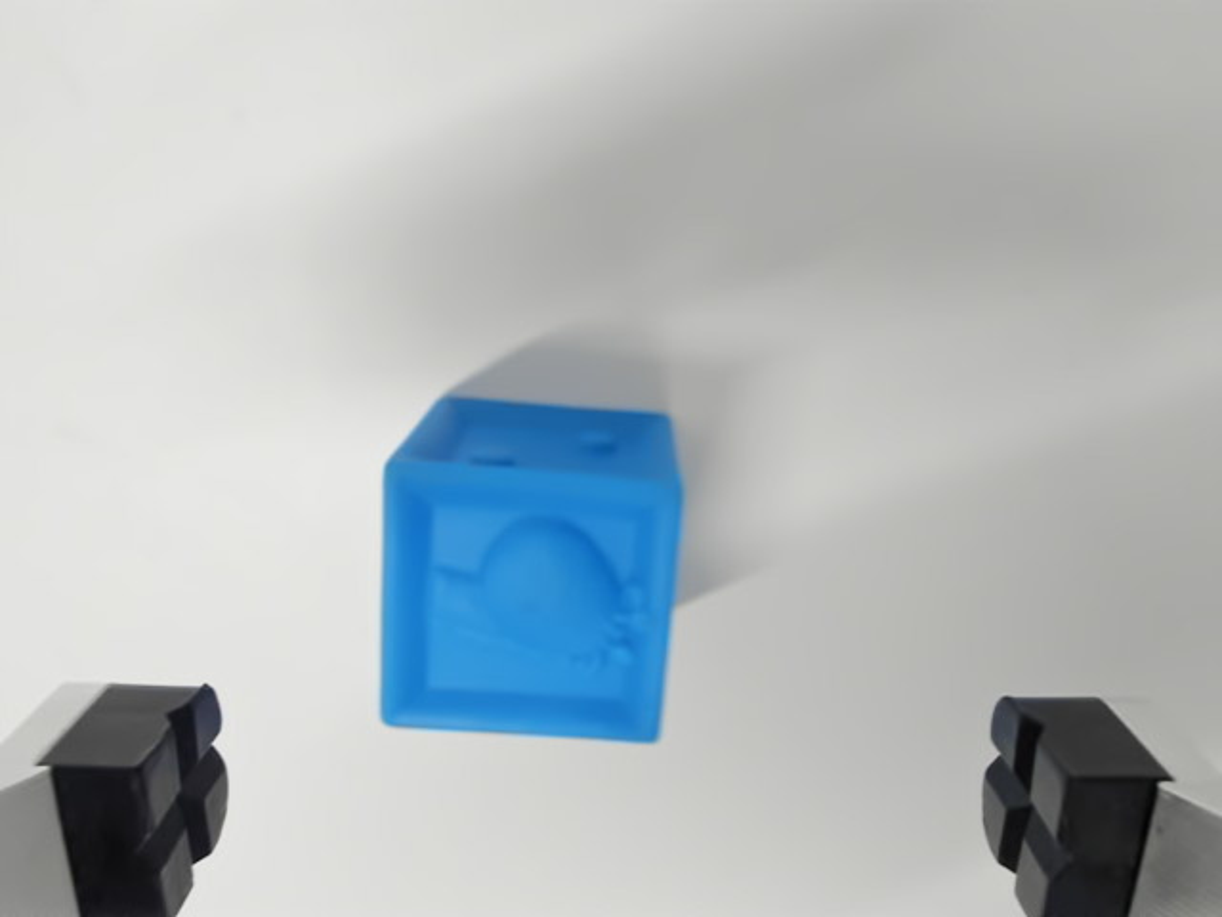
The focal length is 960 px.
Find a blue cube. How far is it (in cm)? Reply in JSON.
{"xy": [531, 514], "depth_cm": 16.7}
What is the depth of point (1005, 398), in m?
0.219
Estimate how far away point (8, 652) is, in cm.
23.6
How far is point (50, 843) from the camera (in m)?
0.096
